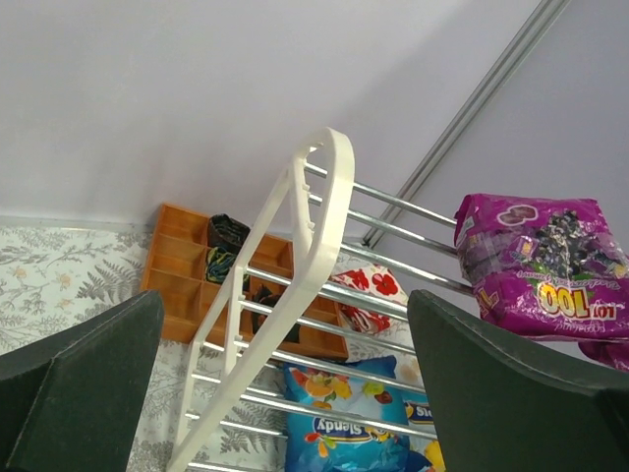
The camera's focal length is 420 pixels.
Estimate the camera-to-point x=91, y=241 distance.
Around 67.9cm
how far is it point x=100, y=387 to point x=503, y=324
Around 33.0cm
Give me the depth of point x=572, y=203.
Around 42.2cm
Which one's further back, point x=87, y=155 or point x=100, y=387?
Point x=87, y=155
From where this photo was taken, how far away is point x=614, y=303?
Around 36.7cm
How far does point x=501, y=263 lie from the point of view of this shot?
Around 37.4cm
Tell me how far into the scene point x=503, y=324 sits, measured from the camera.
Around 35.3cm
